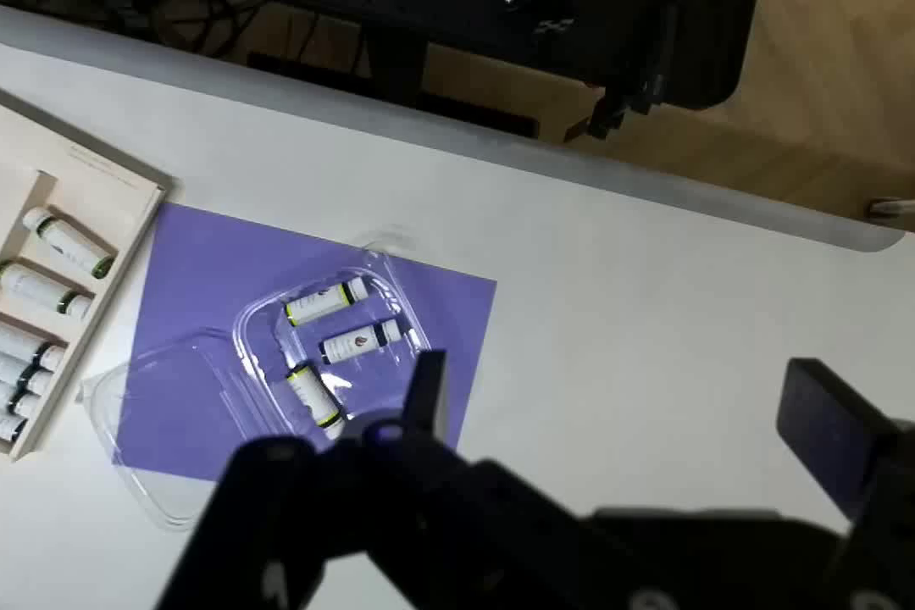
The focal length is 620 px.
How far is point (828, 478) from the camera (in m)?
0.138
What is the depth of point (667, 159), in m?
1.486
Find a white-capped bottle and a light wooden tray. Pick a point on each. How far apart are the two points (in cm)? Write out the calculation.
White-capped bottle: at (341, 295), depth ≈ 59.9 cm
Light wooden tray: at (24, 168), depth ≈ 55.5 cm
Offset across the image ≈ 29.3 cm
Depth offset = 59.9 − 55.5 = 4.4 cm
Distance = √(offset across the image² + depth offset²) = √(29.3² + 4.4²) = 29.6 cm
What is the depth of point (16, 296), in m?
0.570
